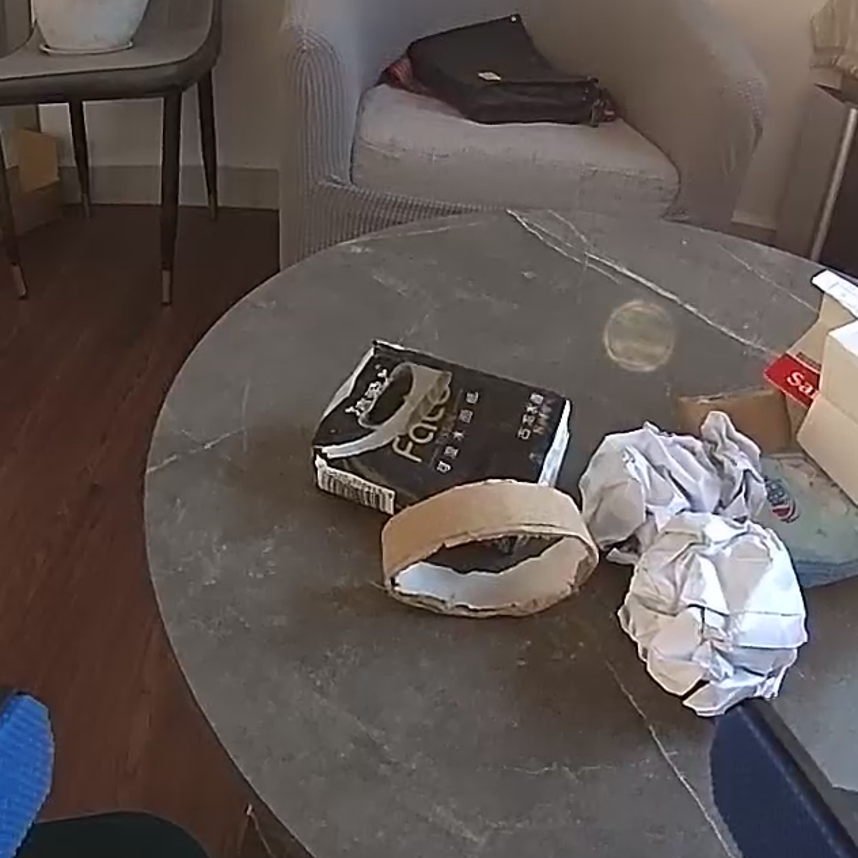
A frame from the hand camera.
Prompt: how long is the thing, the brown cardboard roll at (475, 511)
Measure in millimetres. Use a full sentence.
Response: The physical length of the brown cardboard roll at (475, 511) comes to roughly 59mm.

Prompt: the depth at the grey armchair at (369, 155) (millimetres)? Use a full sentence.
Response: From where the picture was taken, the grey armchair at (369, 155) is about 1097mm away.

